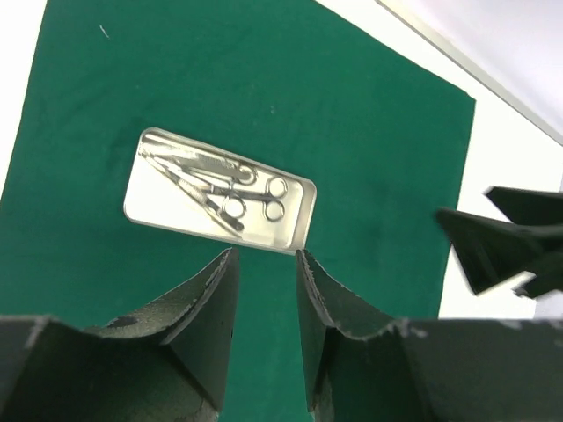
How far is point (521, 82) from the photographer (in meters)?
0.622

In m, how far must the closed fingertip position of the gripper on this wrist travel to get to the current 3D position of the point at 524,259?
0.212

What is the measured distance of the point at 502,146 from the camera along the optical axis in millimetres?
651

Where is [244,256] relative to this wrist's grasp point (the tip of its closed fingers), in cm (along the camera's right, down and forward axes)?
(-3.6, 3.0, 25.0)

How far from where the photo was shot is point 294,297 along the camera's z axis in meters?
0.437

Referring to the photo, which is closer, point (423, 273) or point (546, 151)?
point (423, 273)

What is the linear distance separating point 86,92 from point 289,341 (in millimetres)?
353

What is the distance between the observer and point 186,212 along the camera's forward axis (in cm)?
36.2

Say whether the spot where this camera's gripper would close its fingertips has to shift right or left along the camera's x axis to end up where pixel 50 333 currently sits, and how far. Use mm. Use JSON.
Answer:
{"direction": "left", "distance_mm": 17}

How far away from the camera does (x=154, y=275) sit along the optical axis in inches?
13.78

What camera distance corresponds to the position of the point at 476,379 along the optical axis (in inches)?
1.18

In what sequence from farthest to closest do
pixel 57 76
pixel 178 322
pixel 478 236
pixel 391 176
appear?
1. pixel 391 176
2. pixel 57 76
3. pixel 478 236
4. pixel 178 322

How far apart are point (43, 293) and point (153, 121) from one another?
186mm

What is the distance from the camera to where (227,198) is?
38.4 centimetres

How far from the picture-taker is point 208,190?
1.219ft

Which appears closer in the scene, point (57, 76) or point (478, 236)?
point (478, 236)

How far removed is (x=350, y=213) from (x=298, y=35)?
0.769 feet

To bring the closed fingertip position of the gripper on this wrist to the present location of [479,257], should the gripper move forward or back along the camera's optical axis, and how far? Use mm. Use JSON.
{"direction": "forward", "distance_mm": 130}

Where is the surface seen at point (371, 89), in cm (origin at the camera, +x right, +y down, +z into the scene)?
(12.8, -17.5, 47.9)

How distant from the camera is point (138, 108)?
0.333 m

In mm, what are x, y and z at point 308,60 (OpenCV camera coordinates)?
(35, -192, 426)

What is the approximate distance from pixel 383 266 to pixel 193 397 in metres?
0.475

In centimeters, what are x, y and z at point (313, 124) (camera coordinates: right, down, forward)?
(4.3, -11.4, 43.5)

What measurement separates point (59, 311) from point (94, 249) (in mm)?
63

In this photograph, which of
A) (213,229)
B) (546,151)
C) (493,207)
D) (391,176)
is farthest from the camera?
(546,151)

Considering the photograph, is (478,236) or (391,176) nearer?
(478,236)

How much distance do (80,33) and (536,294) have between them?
442 mm
